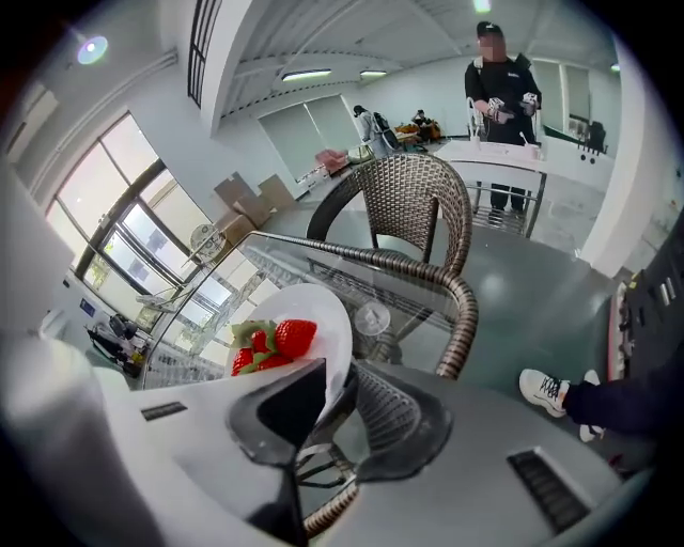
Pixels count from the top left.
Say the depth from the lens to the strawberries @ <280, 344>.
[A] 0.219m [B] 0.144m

[B] 0.144m

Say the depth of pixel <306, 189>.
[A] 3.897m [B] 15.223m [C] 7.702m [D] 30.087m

[A] 3.897m

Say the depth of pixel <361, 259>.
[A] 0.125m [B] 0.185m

[B] 0.185m

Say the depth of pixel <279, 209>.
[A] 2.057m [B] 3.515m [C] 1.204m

[B] 3.515m

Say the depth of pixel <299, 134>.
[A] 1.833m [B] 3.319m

[B] 3.319m

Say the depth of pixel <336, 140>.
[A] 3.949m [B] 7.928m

[A] 3.949m

